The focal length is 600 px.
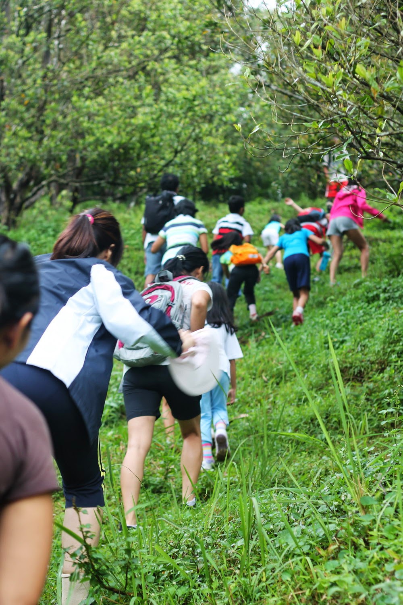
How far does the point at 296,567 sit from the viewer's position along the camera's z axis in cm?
228

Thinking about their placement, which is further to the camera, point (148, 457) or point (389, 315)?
point (389, 315)

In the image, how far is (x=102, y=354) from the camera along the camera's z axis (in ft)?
9.14

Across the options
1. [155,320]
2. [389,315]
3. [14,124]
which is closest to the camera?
[155,320]

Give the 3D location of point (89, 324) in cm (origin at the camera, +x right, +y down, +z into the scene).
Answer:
(-52, 10, 279)

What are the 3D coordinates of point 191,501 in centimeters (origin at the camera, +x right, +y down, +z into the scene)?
(-7, 128, 384)

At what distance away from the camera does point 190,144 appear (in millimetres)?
12281

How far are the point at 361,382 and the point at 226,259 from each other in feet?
12.1

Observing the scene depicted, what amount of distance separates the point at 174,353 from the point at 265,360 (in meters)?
4.15

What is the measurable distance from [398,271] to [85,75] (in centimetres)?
777

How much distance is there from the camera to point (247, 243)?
29.2 ft

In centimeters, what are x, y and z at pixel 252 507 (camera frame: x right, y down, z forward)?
(23, 95, 275)

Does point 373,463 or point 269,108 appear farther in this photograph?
point 269,108

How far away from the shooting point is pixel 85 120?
38.5ft

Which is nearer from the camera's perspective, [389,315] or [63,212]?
[389,315]

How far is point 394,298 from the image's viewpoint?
6797 mm

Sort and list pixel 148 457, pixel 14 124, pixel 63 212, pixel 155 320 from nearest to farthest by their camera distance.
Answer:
pixel 155 320, pixel 148 457, pixel 14 124, pixel 63 212

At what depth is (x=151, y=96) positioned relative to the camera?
12.5 meters

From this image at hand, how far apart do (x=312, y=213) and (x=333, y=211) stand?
0.65m

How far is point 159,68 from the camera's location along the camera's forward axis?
12.9m

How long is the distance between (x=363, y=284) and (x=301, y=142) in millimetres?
2256

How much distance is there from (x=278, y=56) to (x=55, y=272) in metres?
2.12

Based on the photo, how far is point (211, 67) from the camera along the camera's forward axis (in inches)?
680
